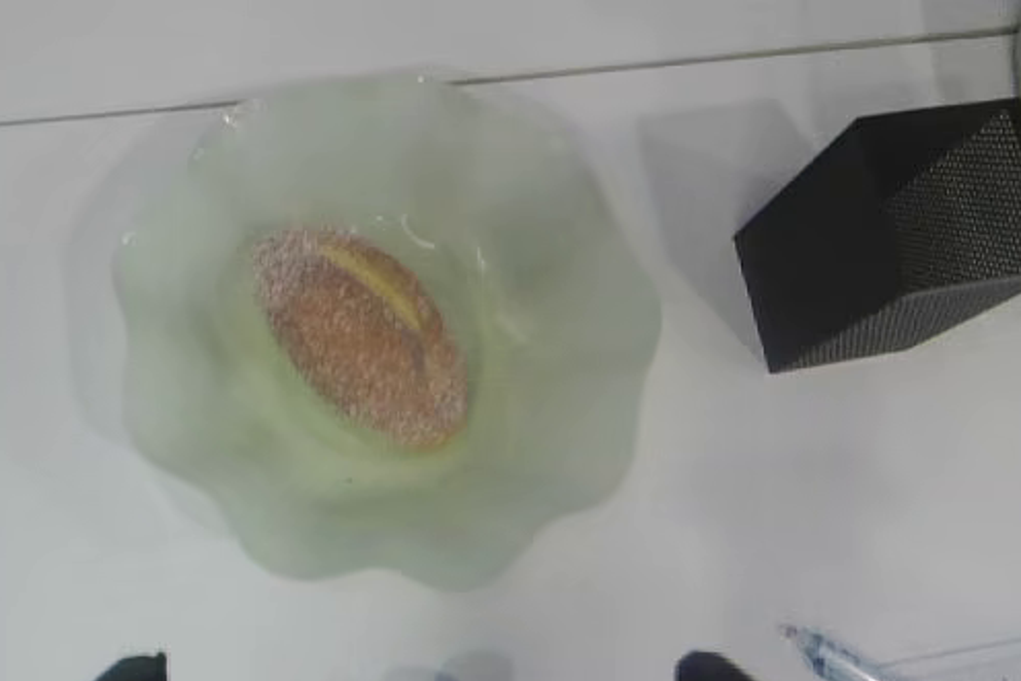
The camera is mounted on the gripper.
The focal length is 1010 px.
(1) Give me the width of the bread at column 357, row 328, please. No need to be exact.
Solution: Approximately 0.06 meters.
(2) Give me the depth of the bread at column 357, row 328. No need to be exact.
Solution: Roughly 0.39 meters from the viewpoint.
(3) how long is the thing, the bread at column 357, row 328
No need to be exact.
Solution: Around 0.11 meters long.
